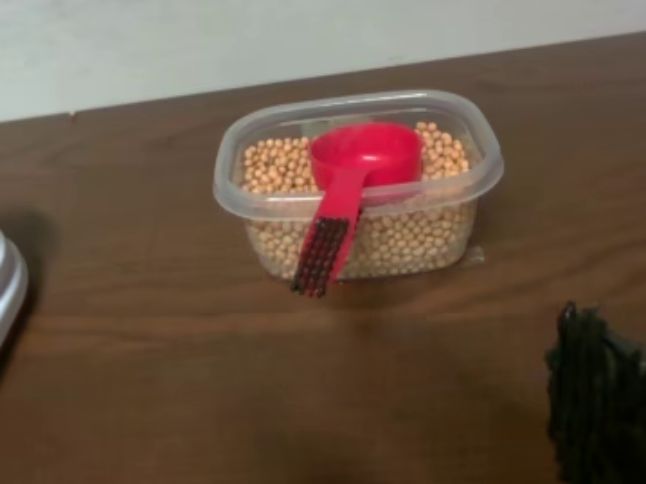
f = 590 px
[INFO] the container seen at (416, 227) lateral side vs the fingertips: right
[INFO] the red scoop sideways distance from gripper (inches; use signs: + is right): +3
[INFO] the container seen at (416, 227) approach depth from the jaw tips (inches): 8
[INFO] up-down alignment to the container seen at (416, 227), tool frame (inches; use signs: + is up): -3
